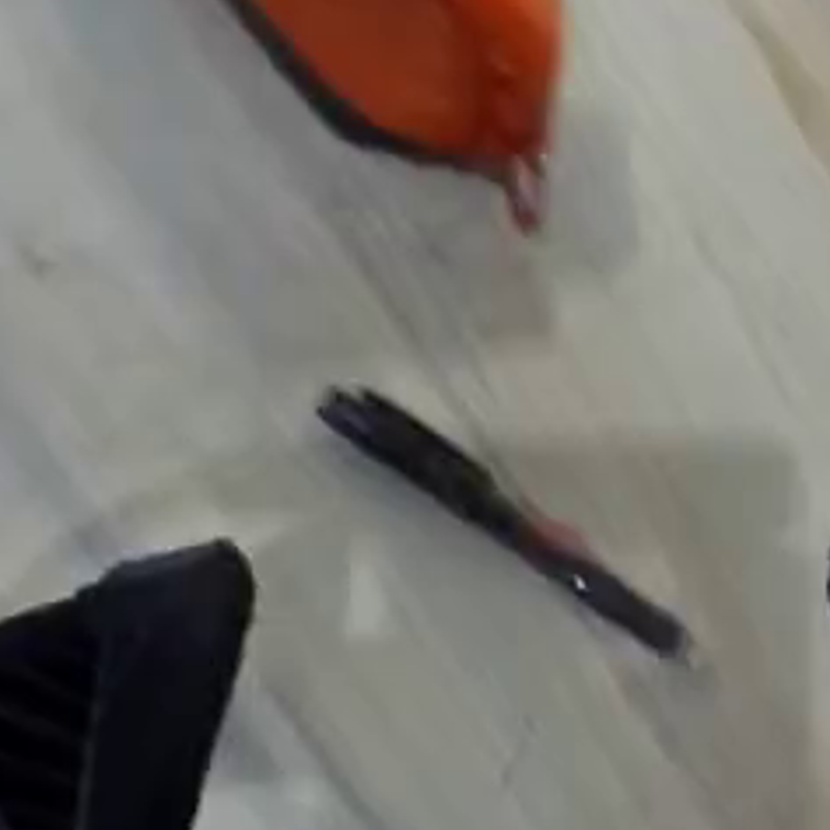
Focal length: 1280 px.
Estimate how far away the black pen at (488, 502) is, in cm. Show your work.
Actual span ≈ 13.2 cm
Edges: (327, 392), (690, 642)
Span in pixels = √((690 − 327)² + (642 − 392)²) = 441 px
Depth = focal length × actual span / span in pixels = 1280 × 13.2 / 441 = 38.3 cm
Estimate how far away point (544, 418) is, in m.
0.383
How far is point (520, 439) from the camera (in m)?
0.382
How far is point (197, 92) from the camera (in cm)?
35.8
